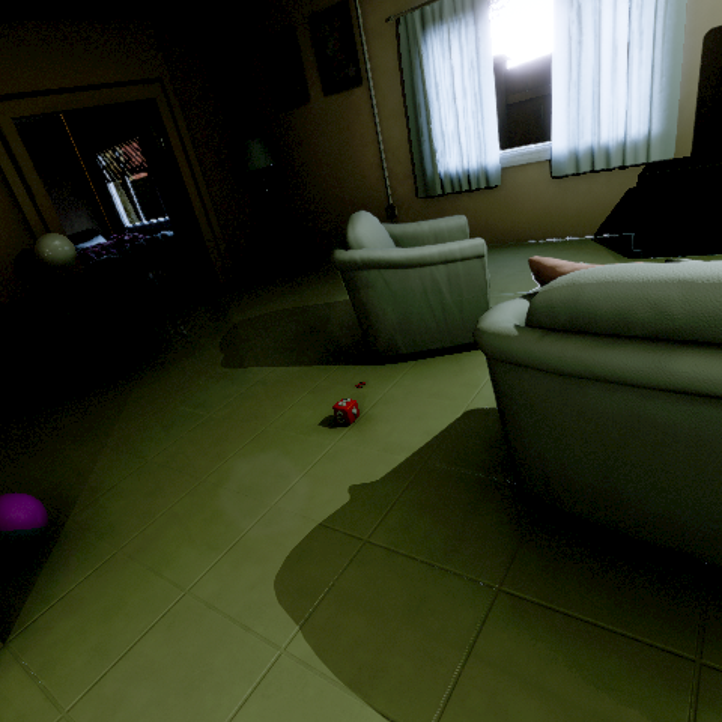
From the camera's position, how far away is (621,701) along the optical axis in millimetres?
1174

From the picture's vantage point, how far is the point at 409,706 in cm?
123

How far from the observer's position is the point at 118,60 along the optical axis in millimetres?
4703

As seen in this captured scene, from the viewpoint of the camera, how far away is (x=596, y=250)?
4238 millimetres

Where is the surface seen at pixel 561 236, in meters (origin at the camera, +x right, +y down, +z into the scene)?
(1.84, -1.13, 4.75)

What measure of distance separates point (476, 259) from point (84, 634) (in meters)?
2.51

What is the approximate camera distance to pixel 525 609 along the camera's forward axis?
4.69 feet

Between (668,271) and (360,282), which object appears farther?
(360,282)

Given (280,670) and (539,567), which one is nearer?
(280,670)

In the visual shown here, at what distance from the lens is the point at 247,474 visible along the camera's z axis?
2323 millimetres

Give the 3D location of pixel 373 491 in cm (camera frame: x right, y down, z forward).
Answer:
(5, 56, 204)

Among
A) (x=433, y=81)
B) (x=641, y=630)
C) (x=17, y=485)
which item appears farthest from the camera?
(x=433, y=81)

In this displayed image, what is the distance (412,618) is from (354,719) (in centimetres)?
34

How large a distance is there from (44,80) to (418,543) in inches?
195

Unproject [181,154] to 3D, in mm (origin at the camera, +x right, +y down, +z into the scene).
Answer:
(-2003, -2263, 5338)

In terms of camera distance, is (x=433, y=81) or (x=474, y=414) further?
(x=433, y=81)

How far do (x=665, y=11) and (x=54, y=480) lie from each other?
5.07 m

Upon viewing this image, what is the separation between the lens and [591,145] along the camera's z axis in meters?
4.27

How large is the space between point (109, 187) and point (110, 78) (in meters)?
3.98

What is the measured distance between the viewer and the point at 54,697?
141cm

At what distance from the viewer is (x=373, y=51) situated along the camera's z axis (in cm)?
487

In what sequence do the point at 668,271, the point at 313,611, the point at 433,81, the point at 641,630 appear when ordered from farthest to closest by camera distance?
1. the point at 433,81
2. the point at 313,611
3. the point at 641,630
4. the point at 668,271

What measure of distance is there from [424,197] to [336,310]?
181 centimetres
